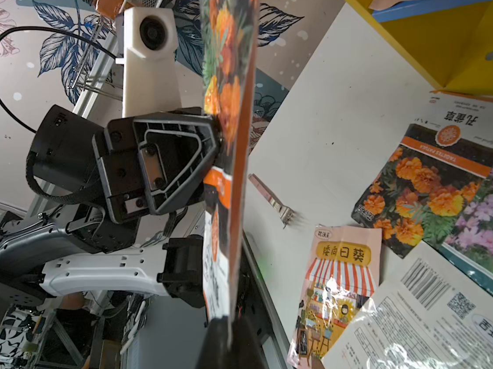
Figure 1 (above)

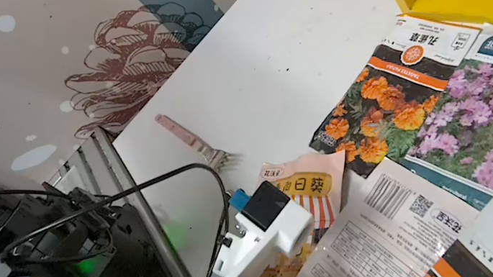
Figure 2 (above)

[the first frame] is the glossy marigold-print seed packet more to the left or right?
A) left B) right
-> B
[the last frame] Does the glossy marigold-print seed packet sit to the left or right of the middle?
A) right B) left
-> A
